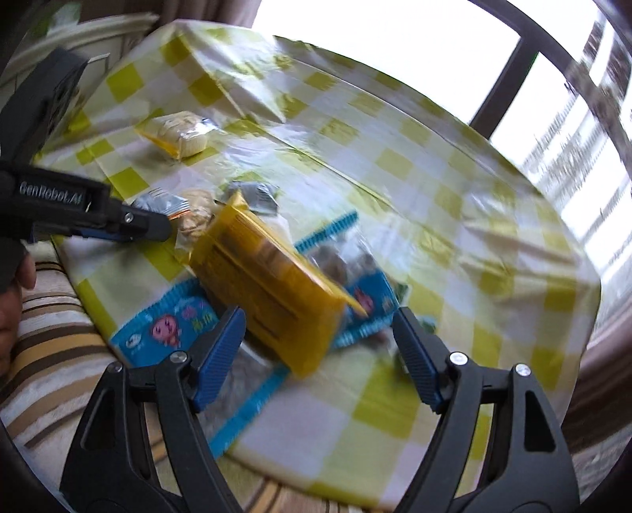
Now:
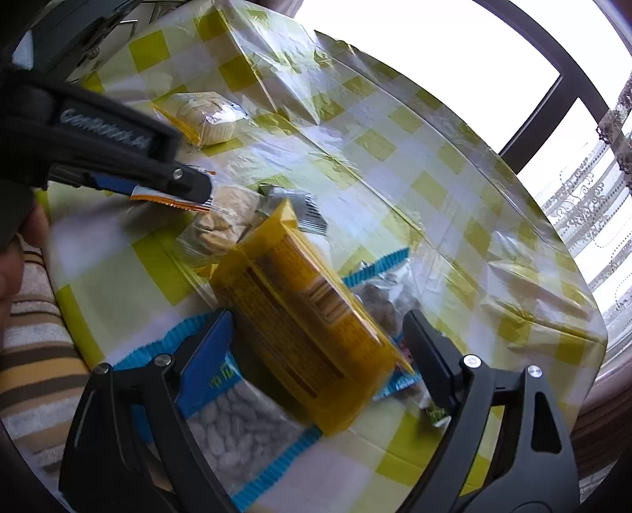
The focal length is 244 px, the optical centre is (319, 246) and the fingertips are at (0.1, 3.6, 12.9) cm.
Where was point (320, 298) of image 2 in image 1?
[267, 257]
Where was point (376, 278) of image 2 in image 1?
[327, 239]
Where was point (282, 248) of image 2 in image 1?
[236, 226]
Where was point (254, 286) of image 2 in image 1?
[219, 258]
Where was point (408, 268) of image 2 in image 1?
[357, 229]
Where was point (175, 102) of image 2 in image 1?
[155, 125]
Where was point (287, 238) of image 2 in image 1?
[238, 217]
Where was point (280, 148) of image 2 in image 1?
[250, 149]
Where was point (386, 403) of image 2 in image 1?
[355, 351]
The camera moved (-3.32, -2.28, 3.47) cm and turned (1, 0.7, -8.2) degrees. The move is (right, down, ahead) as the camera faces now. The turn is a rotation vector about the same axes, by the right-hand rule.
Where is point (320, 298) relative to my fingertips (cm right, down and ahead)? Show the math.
Same point in image 1: (267, 257)
Lens distortion: small
Corrected for the turn = (267, 257) rotated by (-1, -0.7, 8.2) degrees = (263, 254)
Parallax in x = 263 - 320 = -57 px
Pixels from centre = 263 - 319 = -56 px
Depth = (focal length · move right - pixels from centre · move ahead) / parallax = (244 · (-3.32) - (-56) · 3.47) / (-57) = (-810.08 - (-194.32)) / (-57) = -615.76 / (-57) = 10.8 cm
Right of the camera = (x - centre x) · depth / focal length = (320 - 319) · 10.8 / 244 = 0.0 cm
Down from the camera = (y - centre y) · depth / focal length = (298 - 246) · 10.8 / 244 = 2.3 cm
Offset = (right, down, depth) - fingertips = (0.0, 2.3, 10.8) - (0.1, 3.6, 12.9) = (-0.1, -1.3, -2.1) cm
Between the fingers? no
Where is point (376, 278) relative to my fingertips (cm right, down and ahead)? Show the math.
Same point in image 1: (327, 239)
Lens distortion: small
Corrected for the turn = (327, 239) rotated by (-1, -0.7, 8.2) degrees = (325, 244)
Parallax in x = 325 - 376 = -51 px
Pixels from centre = 325 - 319 = 6 px
Depth = (focal length · move right - pixels from centre · move ahead) / parallax = (244 · (-3.32) - 6 · 3.47) / (-51) = (-810.08 - 20.82) / (-51) = -830.9 / (-51) = 16.3 cm
Right of the camera = (x - centre x) · depth / focal length = (376 - 319) · 16.3 / 244 = 3.8 cm
Down from the camera = (y - centre y) · depth / focal length = (278 - 246) · 16.3 / 244 = 2.1 cm
Offset = (right, down, depth) - fingertips = (3.8, 2.1, 16.3) - (0.1, 3.6, 12.9) = (3.7, -1.5, 3.4) cm
Between the fingers? no
